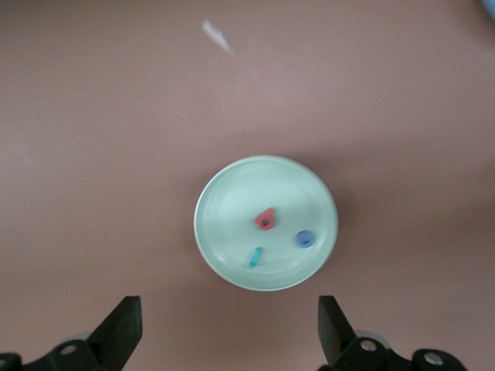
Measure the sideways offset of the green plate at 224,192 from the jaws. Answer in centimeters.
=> 2.6 centimeters to the left.
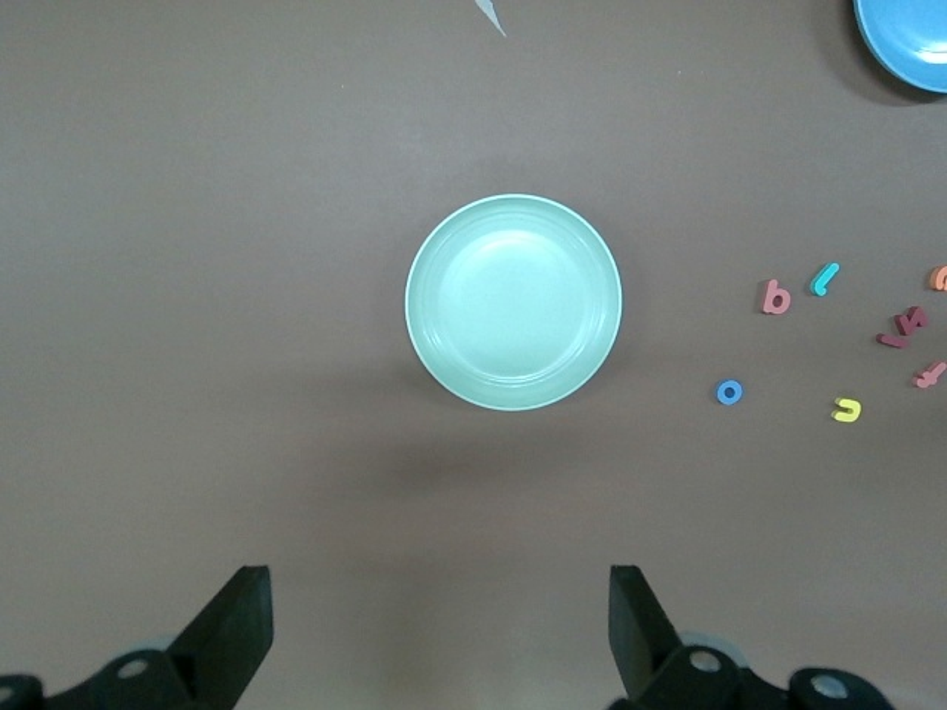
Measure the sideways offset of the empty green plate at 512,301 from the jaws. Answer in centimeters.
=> 4.2 centimeters to the right.
